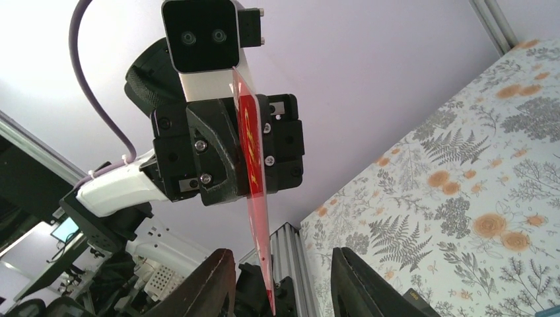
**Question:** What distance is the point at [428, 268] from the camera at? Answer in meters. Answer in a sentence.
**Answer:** Looking through the camera, the point at [428, 268] is about 0.433 m away.

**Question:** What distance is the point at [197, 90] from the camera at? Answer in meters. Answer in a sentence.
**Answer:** Looking through the camera, the point at [197, 90] is about 0.183 m away.

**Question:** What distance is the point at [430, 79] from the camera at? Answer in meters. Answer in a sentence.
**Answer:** Looking through the camera, the point at [430, 79] is about 0.715 m away.

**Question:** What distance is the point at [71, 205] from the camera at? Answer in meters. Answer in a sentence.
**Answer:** Looking through the camera, the point at [71, 205] is about 0.420 m away.

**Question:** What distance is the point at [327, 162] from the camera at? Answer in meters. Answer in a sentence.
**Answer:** Looking through the camera, the point at [327, 162] is about 0.778 m away.

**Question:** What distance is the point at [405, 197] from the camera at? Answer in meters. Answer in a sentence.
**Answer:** Looking through the camera, the point at [405, 197] is about 0.575 m away.

